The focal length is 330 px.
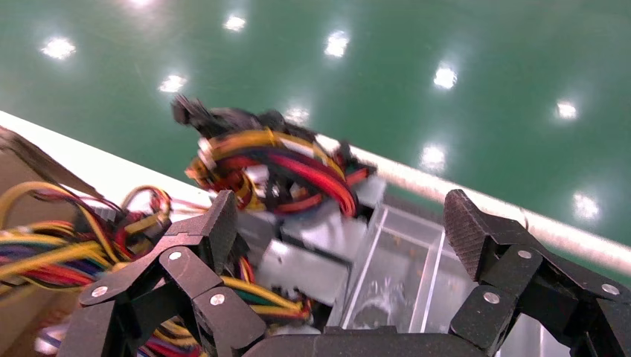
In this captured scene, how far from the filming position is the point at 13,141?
0.835ft

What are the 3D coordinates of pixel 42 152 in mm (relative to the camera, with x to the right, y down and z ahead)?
(-238, -25, 278)

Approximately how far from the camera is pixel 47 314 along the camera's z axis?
0.311m

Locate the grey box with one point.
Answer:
[320,227]

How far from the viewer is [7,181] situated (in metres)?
0.251

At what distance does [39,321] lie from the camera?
12.02 inches

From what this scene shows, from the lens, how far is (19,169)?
0.259 metres

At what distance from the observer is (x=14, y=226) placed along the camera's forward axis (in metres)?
0.259

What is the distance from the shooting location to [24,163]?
264 millimetres

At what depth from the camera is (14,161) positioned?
0.256 meters
